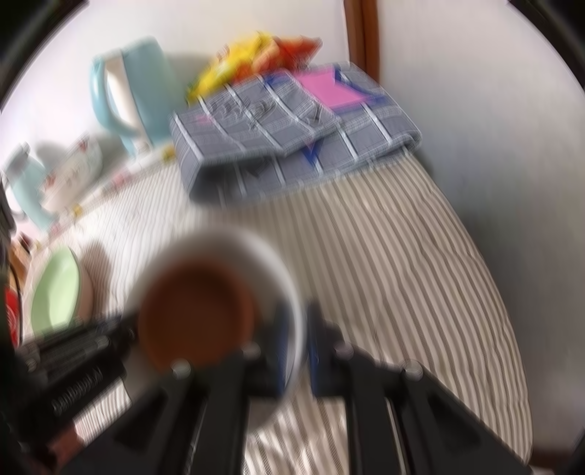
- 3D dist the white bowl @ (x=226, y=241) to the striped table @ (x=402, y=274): 128mm
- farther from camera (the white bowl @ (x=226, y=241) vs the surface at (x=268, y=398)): the white bowl @ (x=226, y=241)
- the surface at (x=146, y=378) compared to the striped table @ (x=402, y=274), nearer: the surface at (x=146, y=378)
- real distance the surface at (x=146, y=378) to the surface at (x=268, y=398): 91mm
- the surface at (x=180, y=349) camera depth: 108mm
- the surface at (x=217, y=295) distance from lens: 120mm
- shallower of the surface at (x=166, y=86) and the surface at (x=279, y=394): the surface at (x=279, y=394)
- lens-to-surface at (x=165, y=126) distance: 277mm
